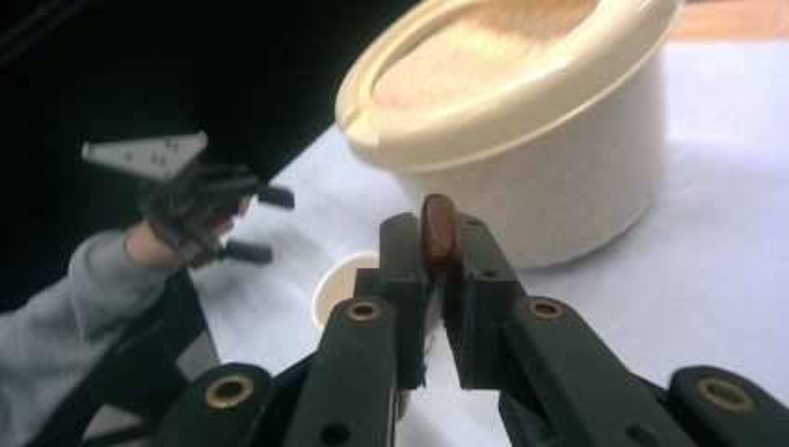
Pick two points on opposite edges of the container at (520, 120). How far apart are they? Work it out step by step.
True span ~ 17.9 cm
Opposite edges: (345, 135), (663, 135)
Apparent span = 663 - 345 = 318 px
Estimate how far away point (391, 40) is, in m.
0.30
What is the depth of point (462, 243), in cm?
9.2
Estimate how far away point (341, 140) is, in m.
0.59
